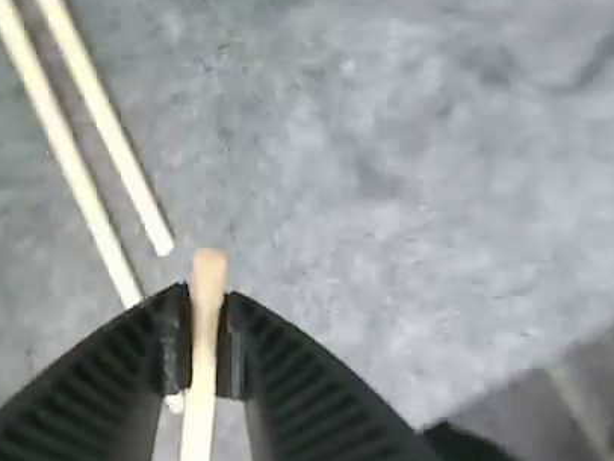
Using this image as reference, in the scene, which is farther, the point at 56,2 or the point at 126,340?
the point at 56,2

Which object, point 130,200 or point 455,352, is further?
point 455,352

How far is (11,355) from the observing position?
212 millimetres

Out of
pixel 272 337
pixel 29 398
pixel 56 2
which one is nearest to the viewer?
pixel 29 398

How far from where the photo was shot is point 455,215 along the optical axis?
21.8 centimetres

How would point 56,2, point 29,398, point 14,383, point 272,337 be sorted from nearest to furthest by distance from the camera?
1. point 29,398
2. point 272,337
3. point 56,2
4. point 14,383

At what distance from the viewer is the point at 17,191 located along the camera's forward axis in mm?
193

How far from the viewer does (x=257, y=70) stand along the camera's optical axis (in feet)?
0.63

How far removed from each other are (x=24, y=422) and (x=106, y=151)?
0.381 feet

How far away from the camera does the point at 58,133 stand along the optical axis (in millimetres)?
189

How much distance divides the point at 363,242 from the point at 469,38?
0.07 metres

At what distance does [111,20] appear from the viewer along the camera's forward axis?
0.18 metres

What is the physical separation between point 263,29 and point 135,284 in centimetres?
8.7

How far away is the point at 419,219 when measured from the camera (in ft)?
0.71

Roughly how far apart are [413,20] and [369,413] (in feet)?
0.42

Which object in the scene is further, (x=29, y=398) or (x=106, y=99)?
(x=106, y=99)

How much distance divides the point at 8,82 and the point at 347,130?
97 millimetres

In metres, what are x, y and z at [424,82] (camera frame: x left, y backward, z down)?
(-0.033, -0.200, -0.043)

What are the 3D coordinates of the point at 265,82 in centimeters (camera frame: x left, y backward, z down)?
(1.2, -19.3, -4.2)

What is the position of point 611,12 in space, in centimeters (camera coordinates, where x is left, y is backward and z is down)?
(-8.5, -19.9, -6.1)

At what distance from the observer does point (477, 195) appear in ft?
0.71

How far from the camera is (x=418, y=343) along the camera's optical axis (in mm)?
234

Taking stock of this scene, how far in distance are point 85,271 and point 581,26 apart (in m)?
0.16
